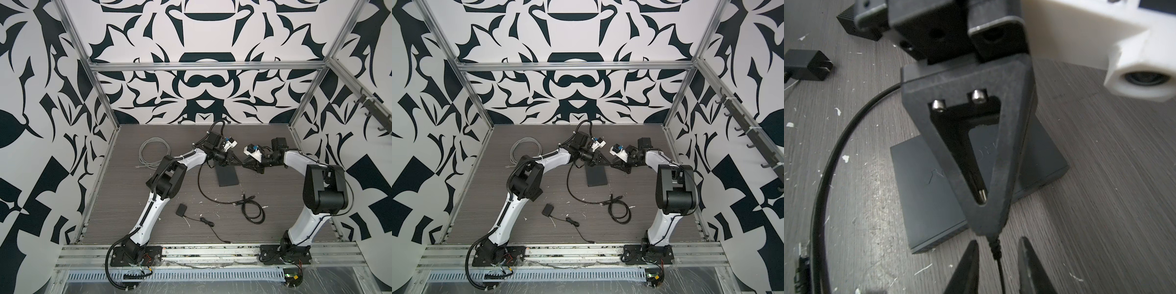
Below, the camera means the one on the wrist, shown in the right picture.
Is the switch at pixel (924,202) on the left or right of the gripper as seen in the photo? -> left
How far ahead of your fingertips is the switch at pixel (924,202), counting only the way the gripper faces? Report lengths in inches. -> 2.6
